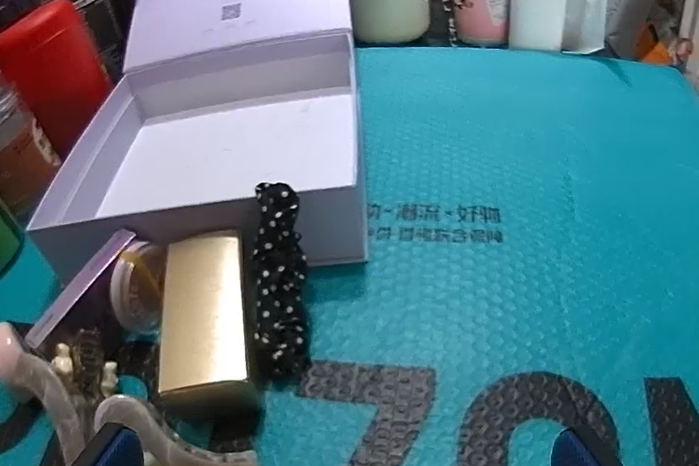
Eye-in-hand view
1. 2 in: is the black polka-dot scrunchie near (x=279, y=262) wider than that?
no
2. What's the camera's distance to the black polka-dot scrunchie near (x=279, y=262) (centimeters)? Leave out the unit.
25.3
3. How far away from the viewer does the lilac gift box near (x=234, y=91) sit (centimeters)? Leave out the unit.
44.5
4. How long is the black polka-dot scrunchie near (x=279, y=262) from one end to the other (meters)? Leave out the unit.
0.101
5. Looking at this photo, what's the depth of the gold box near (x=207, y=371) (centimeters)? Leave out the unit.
22.4
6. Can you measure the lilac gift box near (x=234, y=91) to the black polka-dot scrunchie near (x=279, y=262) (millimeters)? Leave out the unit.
268
